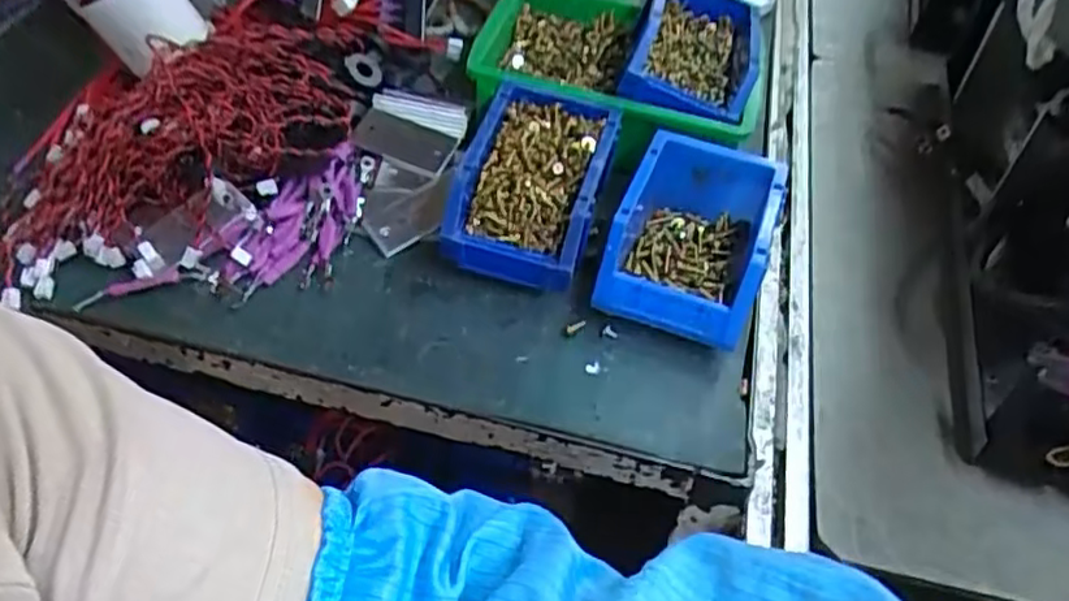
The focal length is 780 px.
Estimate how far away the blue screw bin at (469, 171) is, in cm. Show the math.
Edge pixels: (555, 94), (498, 280)
True span ~ 15.4 cm
Span in the image = sqrt((555 - 498)**2 + (280 - 94)**2) = 195 px
Distance = focal length * true span / span in the image = 780 * 15.4 / 195 = 61.6 cm
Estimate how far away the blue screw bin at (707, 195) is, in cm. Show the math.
Edge pixels: (721, 146), (661, 330)
True span ~ 14.6 cm
Span in the image = sqrt((721 - 661)**2 + (330 - 146)**2) = 194 px
Distance = focal length * true span / span in the image = 780 * 14.6 / 194 = 58.7 cm
